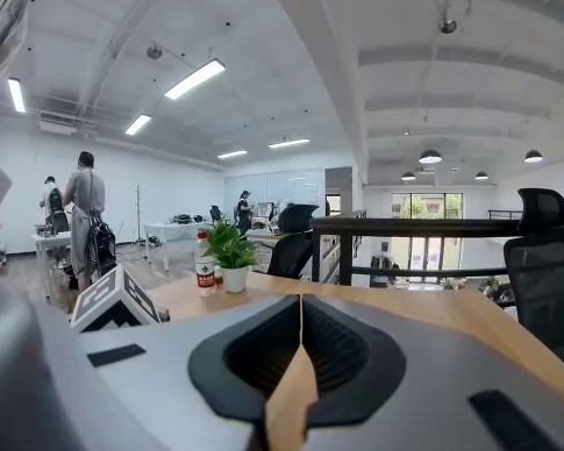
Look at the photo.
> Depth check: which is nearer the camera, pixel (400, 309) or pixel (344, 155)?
pixel (400, 309)
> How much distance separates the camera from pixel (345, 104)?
about 1.51m
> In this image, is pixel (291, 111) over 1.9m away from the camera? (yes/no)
yes
